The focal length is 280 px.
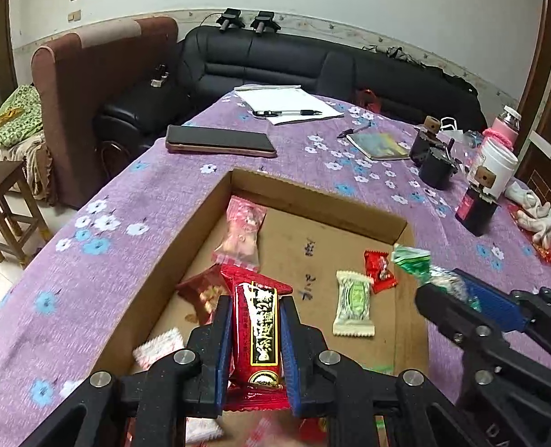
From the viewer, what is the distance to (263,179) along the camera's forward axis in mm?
291

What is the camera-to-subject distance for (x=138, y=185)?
29.2 centimetres

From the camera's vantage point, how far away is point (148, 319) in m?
0.178

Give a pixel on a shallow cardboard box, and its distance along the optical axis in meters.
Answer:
(312, 196), 0.288 meters

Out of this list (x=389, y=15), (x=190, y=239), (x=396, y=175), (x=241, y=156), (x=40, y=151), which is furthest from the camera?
(x=389, y=15)

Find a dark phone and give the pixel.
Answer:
[220, 140]

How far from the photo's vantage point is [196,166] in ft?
1.125

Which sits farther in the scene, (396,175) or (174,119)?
(174,119)

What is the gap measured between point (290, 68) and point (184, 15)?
0.854 metres

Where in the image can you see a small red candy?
[380,271]

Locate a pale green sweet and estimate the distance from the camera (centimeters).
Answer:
[353,304], 21.0 centimeters

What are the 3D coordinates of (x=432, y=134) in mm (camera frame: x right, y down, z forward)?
(311, -175, 461)

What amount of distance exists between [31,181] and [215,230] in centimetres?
149.7

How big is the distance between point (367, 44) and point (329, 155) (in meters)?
1.367

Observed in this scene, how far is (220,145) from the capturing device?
0.371 m

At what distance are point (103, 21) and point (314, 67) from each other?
1.651 m

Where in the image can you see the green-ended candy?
(413, 259)

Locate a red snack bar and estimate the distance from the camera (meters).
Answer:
[258,335], 0.105 meters

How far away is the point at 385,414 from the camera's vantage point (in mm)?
63

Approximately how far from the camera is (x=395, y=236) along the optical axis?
0.945ft

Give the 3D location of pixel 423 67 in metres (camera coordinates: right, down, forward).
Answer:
(0.876, -0.903, 1.251)

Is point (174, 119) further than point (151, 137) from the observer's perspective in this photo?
Yes

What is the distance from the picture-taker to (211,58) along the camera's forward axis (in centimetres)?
129.8
